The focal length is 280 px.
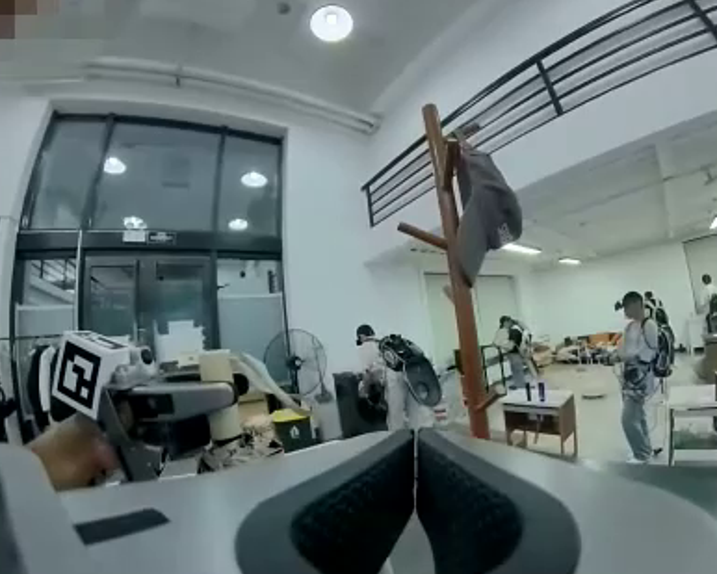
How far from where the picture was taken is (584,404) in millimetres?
2787

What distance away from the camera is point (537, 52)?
71.52 inches

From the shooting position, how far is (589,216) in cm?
294.5

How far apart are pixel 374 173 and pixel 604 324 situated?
569.1 cm

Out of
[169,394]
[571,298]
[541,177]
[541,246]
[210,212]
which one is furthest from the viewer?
[571,298]

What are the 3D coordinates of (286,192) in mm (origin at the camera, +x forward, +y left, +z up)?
(3803, 1003, 1288)

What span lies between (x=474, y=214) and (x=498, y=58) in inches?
128.44

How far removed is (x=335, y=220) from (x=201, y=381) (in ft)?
12.987

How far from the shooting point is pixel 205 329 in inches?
127.59

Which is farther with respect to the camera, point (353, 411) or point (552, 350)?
point (552, 350)

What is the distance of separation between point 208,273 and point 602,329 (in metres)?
7.278

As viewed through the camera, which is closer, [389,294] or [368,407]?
[368,407]

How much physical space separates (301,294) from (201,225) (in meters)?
1.553

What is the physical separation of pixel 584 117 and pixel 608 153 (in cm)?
34.8

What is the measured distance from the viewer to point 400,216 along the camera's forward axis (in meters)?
3.467

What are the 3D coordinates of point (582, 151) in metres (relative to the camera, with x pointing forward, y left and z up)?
(1.524, -1.587, 1.037)

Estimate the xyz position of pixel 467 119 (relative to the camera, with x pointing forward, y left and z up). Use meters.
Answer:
(2.659, -1.117, 1.865)

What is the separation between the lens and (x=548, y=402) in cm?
185.9

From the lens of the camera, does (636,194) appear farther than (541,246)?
No

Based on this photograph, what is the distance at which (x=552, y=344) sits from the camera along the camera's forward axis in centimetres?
558.5

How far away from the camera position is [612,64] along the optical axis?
1298 millimetres

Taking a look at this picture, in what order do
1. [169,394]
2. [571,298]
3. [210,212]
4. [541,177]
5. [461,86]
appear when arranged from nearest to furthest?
[169,394]
[541,177]
[461,86]
[210,212]
[571,298]

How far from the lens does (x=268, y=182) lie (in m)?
4.026
